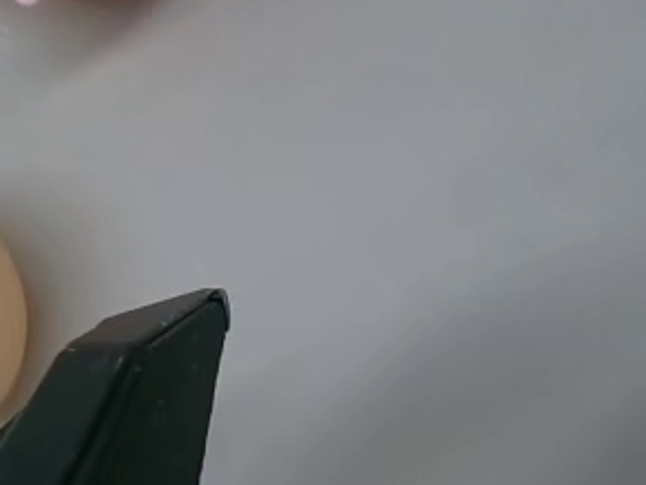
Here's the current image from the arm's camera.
> Point <535, 137> and point <77, 354>: distance? [meters]
roughly 0.12 metres
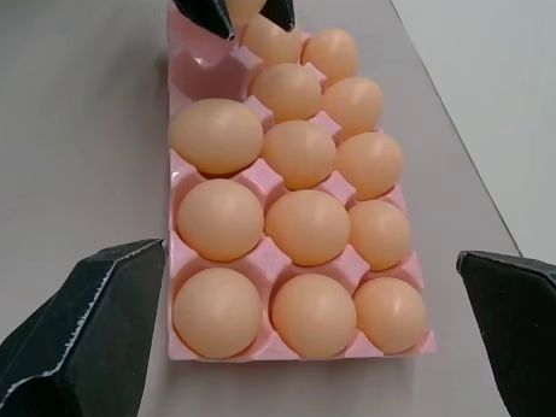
> Point <251, 187> and point <60, 291>: distance? [meters]
roughly 0.18 metres
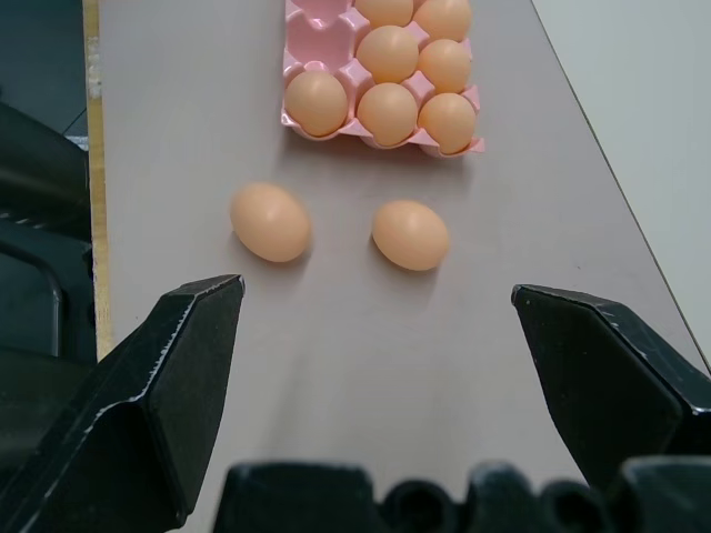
> Point <313, 82> and point <664, 342>: distance? [meters]
roughly 0.24 metres
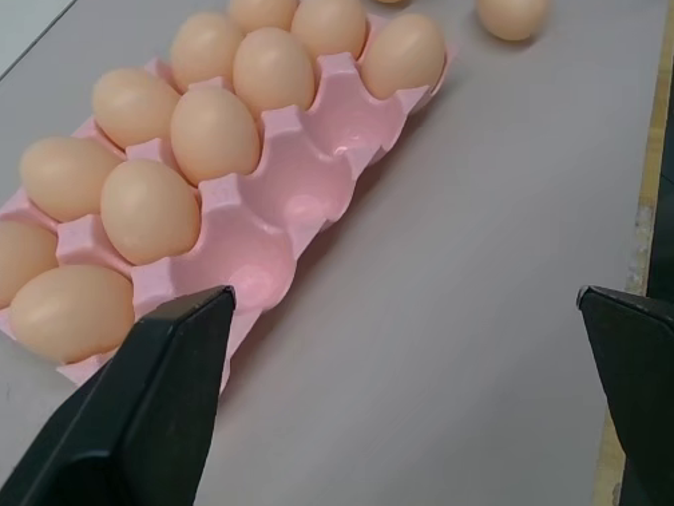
> Point <400, 181> and point <134, 180>: distance? [meters]
roughly 0.12 metres
